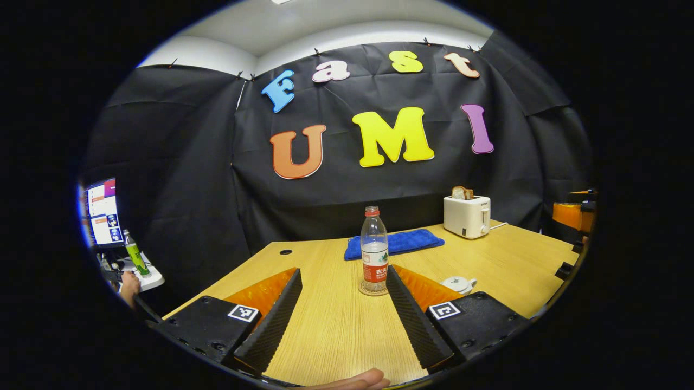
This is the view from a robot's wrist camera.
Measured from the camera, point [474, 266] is 12.9 inches away.
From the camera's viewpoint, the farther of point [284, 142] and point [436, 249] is point [284, 142].
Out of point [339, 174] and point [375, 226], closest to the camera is point [375, 226].
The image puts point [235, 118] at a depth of 30.2 inches.
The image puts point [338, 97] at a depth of 28.5 inches.
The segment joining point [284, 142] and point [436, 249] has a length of 32.0 inches.
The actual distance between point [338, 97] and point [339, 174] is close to 17.7 inches.
